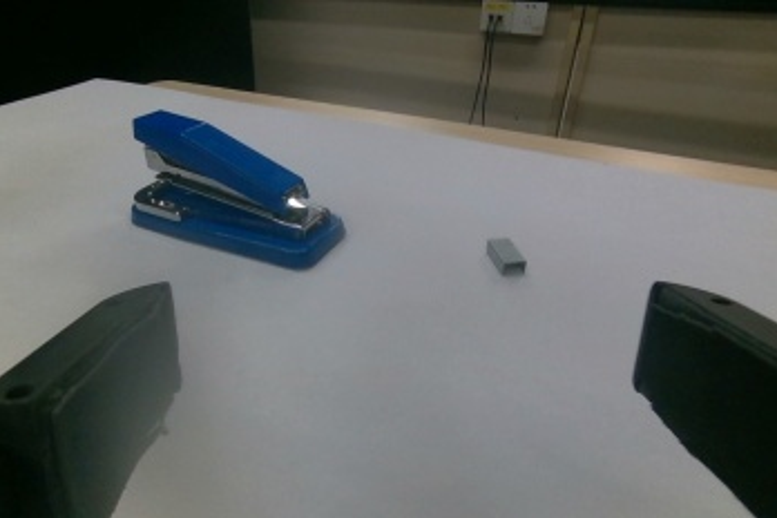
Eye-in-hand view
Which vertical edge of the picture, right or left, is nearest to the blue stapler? Left.
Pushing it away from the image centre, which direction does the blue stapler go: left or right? Left.
